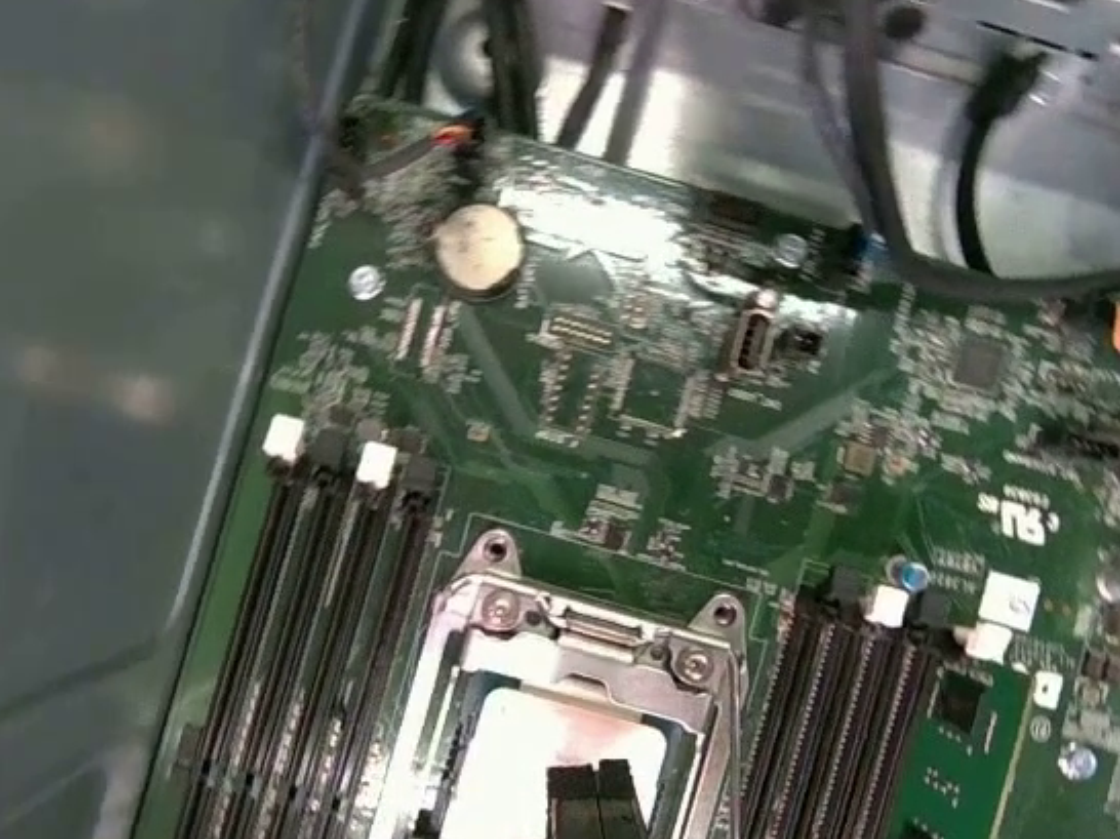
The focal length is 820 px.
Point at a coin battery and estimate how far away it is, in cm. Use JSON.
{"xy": [474, 251], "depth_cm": 18.6}
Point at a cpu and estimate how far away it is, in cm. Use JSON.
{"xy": [509, 760], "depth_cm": 18.2}
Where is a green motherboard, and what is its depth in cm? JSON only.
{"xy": [671, 382], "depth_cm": 19.3}
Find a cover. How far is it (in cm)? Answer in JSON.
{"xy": [571, 628], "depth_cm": 18.5}
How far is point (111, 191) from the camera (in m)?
0.115
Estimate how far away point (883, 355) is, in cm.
19.5
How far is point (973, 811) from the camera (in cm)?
16.6
